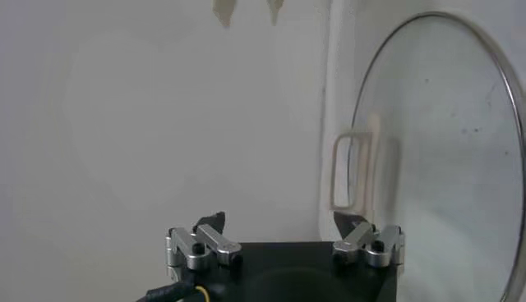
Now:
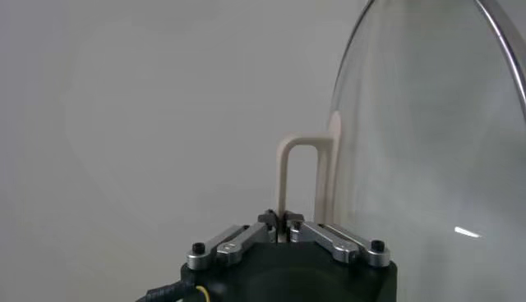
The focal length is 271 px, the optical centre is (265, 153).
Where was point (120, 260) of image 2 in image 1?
[113, 254]
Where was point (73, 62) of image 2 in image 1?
[63, 73]
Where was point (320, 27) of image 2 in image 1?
[290, 41]
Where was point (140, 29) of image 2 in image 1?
[125, 43]
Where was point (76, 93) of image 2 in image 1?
[66, 102]
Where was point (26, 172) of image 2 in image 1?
[20, 176]
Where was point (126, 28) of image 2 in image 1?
[112, 41]
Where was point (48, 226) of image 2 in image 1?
[42, 225]
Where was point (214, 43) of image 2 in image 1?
[195, 55]
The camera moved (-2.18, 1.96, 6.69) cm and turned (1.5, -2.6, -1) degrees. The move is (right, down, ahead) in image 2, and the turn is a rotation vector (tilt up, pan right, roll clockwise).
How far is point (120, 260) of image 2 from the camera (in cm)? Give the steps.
Same point in image 1: (113, 254)
Lens distortion: small
Without the rotation = (113, 254) rotated by (-1.5, 2.6, 1) degrees = (126, 257)
Shift in x = 126 - 120 = 6 px, too small to triangulate
Estimated depth ≈ 65.0 cm
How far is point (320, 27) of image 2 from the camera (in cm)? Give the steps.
Same point in image 1: (290, 41)
Lens distortion: small
Without the rotation = (290, 41) rotated by (-1.5, 2.6, 1) degrees = (304, 49)
Shift in y = 49 - 27 = 22 px
Pixels from centre = 49 - 153 = -104 px
Depth = (focal length × move down - pixels from centre × move ahead) / shift = (271 × 1.96 - (-104) × 6.69) / 22 = (531.16 - (-695.76)) / 22 = 1226.92 / 22 = 55.8 cm
